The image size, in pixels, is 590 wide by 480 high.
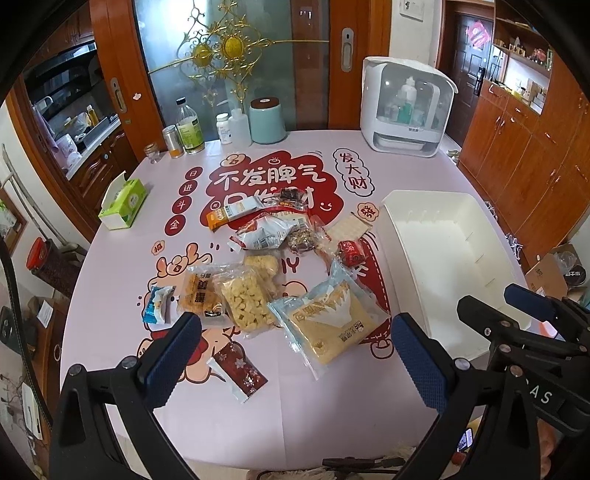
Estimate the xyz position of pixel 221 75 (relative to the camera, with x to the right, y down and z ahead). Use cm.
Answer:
(-23.0, -56.0, 54.3)

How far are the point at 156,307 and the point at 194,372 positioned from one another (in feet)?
0.427

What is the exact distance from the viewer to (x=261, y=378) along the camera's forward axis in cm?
29.1

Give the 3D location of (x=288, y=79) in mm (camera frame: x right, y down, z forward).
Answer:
(-16, -564, 595)

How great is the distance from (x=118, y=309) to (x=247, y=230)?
32.7 cm

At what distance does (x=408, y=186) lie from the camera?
52.2cm

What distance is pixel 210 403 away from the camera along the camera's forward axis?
0.877 feet

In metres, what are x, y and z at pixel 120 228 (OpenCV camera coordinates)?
(-0.463, -0.060, 0.476)

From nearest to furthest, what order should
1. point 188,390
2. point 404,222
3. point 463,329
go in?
point 188,390 → point 463,329 → point 404,222

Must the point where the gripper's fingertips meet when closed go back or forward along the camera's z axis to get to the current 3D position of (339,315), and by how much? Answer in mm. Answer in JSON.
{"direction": "forward", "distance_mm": 178}

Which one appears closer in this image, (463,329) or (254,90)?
(463,329)

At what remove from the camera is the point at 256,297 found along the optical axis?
32.0 cm

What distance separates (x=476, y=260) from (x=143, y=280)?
70.9 cm

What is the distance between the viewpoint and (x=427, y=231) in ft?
1.412

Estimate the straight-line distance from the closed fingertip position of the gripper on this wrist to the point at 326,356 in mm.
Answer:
203

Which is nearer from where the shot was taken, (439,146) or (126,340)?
(126,340)

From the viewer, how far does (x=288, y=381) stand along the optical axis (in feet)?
0.952

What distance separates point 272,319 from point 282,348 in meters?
0.047

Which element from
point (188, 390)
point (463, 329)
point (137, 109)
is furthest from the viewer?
point (137, 109)

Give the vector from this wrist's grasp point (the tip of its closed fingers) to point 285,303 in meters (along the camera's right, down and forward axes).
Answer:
(-0.012, 0.043, 0.199)

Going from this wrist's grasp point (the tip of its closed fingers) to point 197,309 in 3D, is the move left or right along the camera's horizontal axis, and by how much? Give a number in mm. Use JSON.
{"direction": "left", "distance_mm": 145}

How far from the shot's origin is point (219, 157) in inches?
24.87

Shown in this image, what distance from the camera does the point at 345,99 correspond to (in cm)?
63.2

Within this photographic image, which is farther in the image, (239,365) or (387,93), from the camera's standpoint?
(387,93)

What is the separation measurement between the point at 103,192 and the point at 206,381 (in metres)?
1.595

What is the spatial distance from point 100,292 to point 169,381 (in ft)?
1.634

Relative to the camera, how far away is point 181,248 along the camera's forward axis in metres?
0.436
